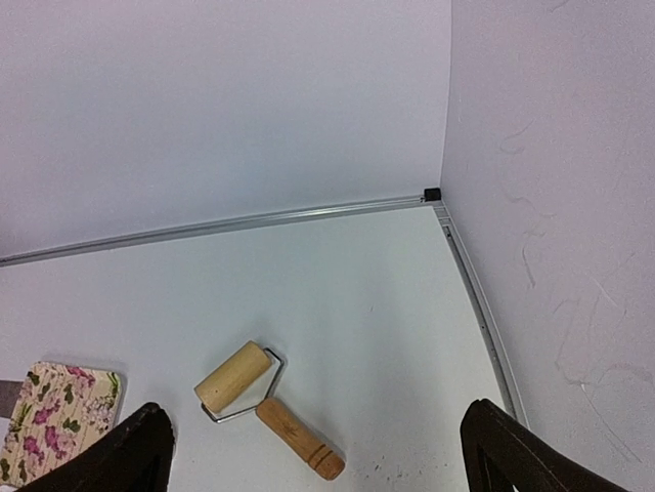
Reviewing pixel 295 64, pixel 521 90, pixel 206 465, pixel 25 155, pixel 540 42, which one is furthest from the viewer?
pixel 25 155

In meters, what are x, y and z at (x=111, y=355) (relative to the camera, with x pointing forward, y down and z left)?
(0.455, 0.164, 0.318)

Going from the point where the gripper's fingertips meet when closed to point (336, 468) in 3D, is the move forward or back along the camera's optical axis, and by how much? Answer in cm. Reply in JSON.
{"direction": "forward", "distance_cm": 21.0}

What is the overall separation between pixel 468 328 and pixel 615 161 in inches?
11.34

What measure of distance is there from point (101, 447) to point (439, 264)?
1.612ft

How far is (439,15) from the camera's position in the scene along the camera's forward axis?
0.410 m

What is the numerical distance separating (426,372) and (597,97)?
336 millimetres

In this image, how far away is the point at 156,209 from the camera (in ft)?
2.086

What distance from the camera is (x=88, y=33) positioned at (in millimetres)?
383

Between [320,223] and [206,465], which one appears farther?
[320,223]

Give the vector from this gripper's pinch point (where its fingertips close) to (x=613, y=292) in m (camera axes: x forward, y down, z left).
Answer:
(0.109, -0.016, -0.220)

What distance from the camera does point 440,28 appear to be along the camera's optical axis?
424 millimetres

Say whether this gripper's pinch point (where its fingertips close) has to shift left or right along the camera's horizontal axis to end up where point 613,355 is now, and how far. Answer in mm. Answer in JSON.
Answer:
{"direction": "right", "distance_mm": 226}

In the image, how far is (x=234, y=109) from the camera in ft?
1.664

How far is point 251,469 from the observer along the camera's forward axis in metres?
0.330

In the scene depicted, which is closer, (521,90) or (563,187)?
(563,187)

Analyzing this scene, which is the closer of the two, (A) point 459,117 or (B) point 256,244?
(A) point 459,117

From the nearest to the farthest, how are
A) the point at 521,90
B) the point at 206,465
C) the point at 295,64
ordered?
the point at 521,90, the point at 206,465, the point at 295,64

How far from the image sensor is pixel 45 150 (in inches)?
20.12

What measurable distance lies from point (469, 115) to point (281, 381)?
434mm

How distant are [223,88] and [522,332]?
52.4cm

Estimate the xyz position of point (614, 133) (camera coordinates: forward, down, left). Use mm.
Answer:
(180, -80, -208)

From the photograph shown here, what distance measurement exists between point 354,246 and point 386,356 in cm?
19.4

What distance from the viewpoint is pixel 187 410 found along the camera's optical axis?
388 mm

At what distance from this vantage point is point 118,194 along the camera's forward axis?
1.976ft

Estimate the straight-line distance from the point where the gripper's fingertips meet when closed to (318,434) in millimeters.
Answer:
303

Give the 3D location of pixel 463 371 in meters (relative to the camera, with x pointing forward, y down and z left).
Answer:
(0.380, 0.149, -0.170)
